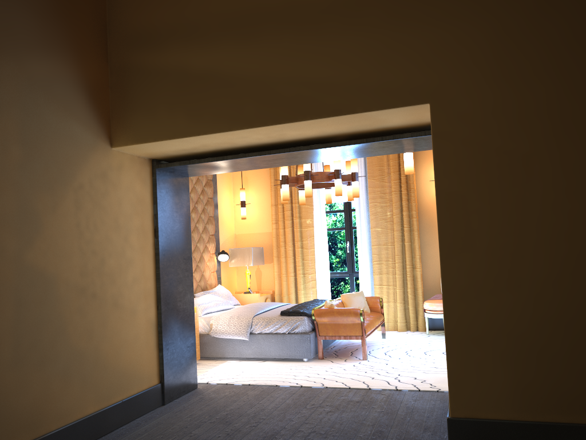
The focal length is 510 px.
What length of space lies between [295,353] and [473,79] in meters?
3.83

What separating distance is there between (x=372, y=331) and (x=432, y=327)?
1.90 m

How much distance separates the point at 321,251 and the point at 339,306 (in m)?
1.62

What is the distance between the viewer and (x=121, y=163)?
4.19 m

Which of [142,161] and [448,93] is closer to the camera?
[448,93]

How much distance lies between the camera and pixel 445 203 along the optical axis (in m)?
3.25

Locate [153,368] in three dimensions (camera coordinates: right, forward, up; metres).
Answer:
(-1.22, 4.42, -1.20)

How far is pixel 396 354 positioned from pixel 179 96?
13.0 ft

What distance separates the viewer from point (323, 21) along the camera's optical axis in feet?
11.6

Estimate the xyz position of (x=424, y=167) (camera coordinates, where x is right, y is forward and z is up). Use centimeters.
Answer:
(207, 797, 99)

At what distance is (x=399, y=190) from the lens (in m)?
7.88

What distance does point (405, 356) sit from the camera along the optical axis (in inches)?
236

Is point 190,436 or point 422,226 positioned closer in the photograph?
point 190,436

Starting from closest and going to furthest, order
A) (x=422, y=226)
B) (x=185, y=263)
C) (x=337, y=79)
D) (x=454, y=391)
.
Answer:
(x=454, y=391), (x=337, y=79), (x=185, y=263), (x=422, y=226)

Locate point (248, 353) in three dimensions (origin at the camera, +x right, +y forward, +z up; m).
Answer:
(-0.54, 6.17, -1.50)

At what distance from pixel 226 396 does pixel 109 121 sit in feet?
8.63

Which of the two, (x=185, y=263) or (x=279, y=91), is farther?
(x=185, y=263)

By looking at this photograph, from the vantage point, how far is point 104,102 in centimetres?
404

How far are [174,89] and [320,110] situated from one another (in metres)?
1.20

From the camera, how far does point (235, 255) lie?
8219 mm

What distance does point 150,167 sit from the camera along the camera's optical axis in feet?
15.0

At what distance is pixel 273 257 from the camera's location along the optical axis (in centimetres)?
852

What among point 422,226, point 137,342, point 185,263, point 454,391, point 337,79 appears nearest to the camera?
point 454,391
